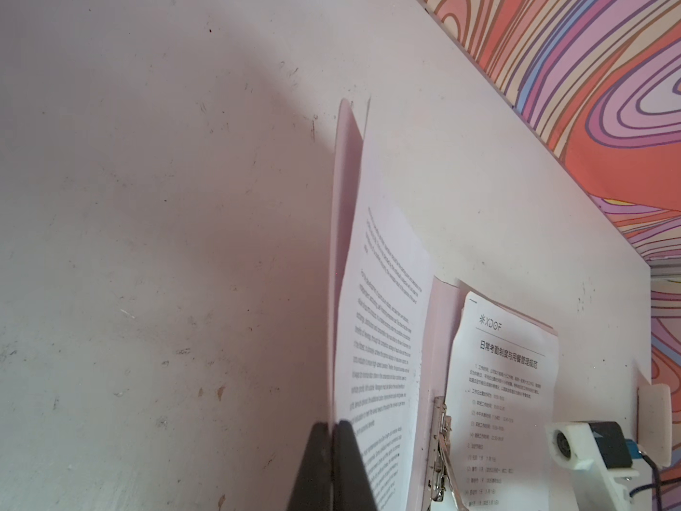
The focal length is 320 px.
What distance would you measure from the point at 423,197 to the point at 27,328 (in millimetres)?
316

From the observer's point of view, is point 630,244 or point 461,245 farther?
point 630,244

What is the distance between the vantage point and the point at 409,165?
330mm

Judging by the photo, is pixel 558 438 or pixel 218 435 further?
pixel 558 438

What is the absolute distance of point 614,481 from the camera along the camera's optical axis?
262 mm

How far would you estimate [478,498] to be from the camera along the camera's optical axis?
0.33 m

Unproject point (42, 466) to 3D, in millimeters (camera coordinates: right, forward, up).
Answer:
(-150, 153, -99)

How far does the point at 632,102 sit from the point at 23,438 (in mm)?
684

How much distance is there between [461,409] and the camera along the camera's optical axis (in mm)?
333

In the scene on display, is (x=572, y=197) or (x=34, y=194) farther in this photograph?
(x=572, y=197)

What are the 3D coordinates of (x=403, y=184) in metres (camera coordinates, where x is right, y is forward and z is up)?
(0.061, 0.322, 0.065)

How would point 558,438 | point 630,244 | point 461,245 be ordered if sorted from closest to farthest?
1. point 558,438
2. point 461,245
3. point 630,244

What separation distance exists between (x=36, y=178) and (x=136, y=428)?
139mm

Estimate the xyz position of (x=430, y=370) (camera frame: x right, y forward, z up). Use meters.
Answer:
(0.085, 0.314, -0.103)

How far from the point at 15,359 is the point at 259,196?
159mm

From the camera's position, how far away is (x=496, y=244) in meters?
0.40

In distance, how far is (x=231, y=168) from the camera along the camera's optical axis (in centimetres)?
22.5

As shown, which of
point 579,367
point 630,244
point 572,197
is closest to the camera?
point 579,367

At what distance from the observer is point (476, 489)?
0.33 m

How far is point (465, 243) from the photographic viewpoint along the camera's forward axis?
36.7cm

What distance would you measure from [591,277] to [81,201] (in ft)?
2.18

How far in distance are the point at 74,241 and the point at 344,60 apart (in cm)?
25.1

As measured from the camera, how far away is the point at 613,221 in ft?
2.20
